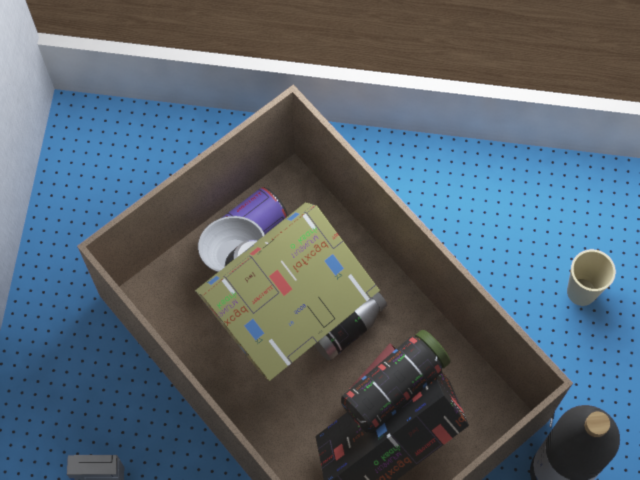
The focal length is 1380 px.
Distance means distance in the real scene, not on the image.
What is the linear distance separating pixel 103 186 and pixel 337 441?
0.591 m

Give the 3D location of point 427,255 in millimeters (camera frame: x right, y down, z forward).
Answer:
(158, 23, 2033)

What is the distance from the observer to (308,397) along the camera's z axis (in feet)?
6.927

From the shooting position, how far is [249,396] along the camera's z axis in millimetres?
2112

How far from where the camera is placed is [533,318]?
216.1 cm

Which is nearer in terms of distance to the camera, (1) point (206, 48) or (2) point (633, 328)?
(2) point (633, 328)

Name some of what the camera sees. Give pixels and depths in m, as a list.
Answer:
- bottle [577, 446]: 1.822 m

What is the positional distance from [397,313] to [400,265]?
0.077 meters

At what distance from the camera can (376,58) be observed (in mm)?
3388

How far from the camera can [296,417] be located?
6.890ft

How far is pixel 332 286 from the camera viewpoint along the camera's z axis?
6.465 ft

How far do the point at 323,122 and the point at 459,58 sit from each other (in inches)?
55.77

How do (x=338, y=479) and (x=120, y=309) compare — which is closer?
(x=338, y=479)

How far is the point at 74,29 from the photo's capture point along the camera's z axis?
3.416m

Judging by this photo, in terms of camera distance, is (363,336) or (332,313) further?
(363,336)

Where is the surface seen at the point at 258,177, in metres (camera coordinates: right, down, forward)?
(-0.099, -0.101, 2.230)

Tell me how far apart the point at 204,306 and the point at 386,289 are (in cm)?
28.7

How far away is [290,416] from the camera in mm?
2101
